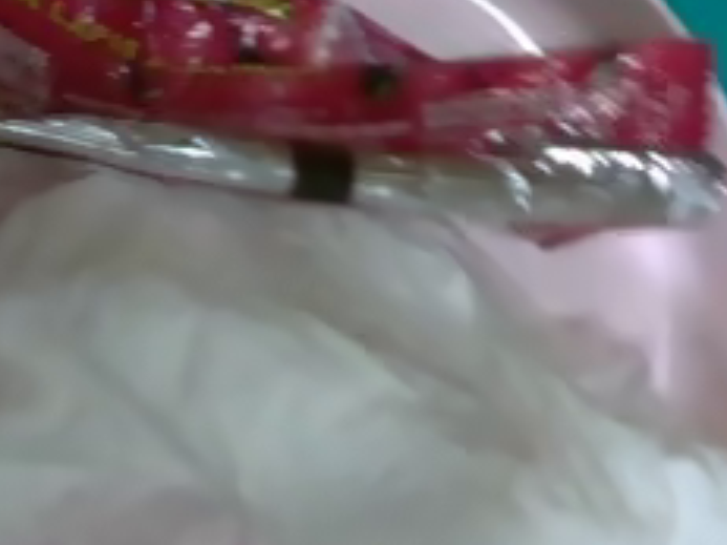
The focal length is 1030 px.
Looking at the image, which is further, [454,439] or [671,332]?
[671,332]

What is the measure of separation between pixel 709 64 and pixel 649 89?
0.012 meters

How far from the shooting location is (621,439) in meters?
0.164

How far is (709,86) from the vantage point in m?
0.171

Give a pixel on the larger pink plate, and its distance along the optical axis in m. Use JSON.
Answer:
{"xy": [643, 304], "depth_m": 0.206}

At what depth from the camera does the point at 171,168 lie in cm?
14.4

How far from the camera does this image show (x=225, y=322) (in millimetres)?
141

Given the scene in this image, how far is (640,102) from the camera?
16.7cm

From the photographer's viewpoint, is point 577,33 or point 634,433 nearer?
point 634,433

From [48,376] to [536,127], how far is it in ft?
0.273

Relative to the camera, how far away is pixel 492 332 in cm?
15.9

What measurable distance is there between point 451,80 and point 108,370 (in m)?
0.070

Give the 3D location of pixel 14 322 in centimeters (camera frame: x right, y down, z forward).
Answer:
(-4.7, 0.7, 13.7)

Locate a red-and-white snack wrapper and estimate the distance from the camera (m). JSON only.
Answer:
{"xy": [240, 45], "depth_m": 0.156}

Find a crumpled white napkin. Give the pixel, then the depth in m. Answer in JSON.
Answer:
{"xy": [300, 470], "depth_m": 0.148}

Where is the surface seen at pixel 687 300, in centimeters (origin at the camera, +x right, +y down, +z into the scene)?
(6.5, 0.6, 20.5)

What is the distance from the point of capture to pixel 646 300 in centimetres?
20.6

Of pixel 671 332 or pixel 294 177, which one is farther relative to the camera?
pixel 671 332

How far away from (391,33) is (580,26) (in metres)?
0.036

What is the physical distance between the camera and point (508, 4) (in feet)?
0.638
